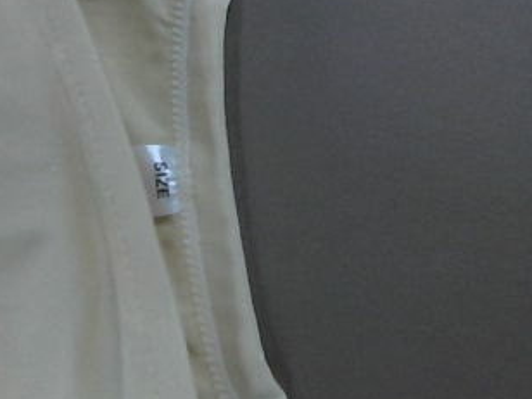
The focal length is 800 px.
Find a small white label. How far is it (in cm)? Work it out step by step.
Position in the image: (158, 163)
Endpoints: (153, 145), (170, 214)
Span in pixels = √((170 − 153)² + (214 − 145)²) = 71 px
Real span ≈ 2.1 cm
Distance from the camera = focal length × real span / span in pixels = 800 × 2.1 / 71 = 23.7 cm
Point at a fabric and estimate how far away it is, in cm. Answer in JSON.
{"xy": [28, 344], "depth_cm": 22.1}
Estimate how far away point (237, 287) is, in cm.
22.2
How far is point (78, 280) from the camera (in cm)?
22.3
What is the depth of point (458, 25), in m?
0.235
